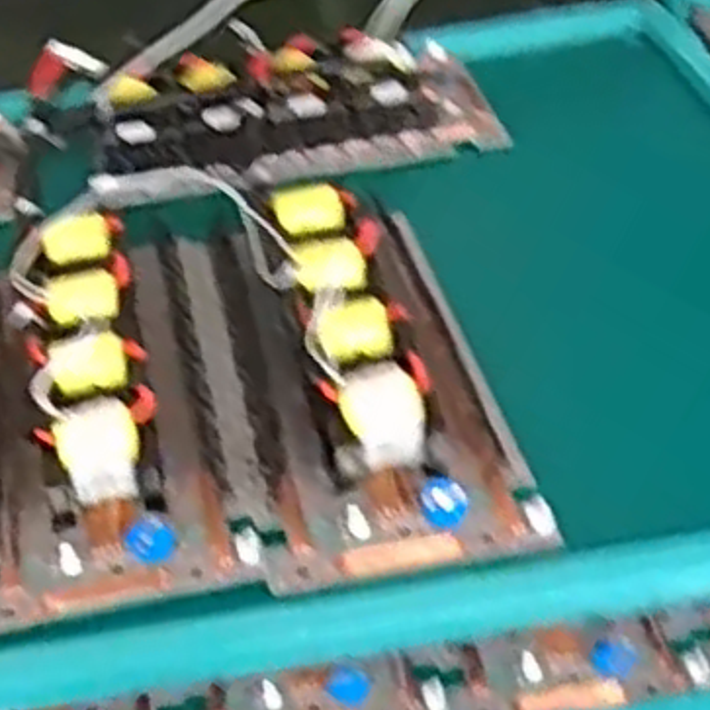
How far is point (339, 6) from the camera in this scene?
908mm

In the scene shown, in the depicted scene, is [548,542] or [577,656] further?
[577,656]

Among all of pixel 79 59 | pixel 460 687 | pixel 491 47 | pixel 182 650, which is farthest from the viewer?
pixel 491 47

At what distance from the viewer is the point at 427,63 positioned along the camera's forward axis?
93.8 centimetres

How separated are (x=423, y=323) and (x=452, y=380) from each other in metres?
0.042

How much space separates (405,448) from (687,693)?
210 mm

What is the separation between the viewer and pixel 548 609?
1.950 ft

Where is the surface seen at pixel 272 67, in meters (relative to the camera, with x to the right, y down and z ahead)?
(-0.057, -0.201, 0.856)

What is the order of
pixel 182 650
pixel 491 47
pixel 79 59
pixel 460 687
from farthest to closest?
pixel 491 47
pixel 79 59
pixel 460 687
pixel 182 650

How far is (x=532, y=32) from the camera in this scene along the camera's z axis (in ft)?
3.214

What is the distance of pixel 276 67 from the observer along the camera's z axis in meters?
0.858

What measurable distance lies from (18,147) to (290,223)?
0.723 feet

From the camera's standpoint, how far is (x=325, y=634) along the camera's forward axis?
0.581 meters

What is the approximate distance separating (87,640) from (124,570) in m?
0.039

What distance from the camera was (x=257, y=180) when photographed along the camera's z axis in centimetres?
74.7

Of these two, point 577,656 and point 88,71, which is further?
point 88,71

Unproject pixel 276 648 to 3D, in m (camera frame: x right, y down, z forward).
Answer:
(-0.037, 0.133, 0.578)

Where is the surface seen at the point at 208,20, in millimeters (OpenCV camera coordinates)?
(-104, -238, 864)

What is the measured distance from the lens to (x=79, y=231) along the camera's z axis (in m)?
0.735

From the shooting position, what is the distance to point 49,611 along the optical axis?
1.874 ft

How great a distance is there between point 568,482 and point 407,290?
0.135 metres

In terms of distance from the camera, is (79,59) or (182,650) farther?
(79,59)

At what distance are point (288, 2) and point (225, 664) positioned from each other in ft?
1.671
